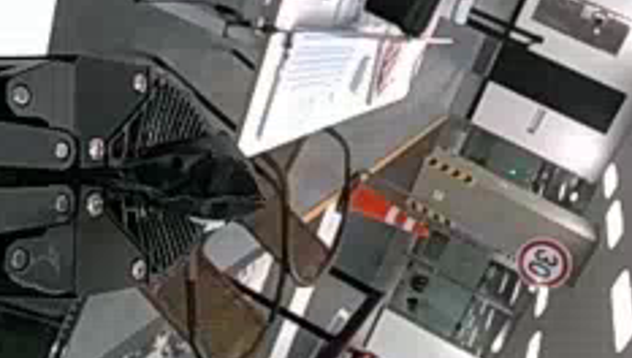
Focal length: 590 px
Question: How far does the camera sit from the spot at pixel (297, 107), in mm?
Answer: It's about 1315 millimetres away.

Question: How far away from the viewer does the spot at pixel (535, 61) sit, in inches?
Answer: I'd estimate 332.8 inches.

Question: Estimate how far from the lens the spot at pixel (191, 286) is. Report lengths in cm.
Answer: It's 149.6 centimetres away.

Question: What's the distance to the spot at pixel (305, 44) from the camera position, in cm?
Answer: About 120.4 centimetres.

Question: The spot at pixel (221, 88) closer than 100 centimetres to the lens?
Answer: no

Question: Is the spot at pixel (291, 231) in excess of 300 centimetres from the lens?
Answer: no

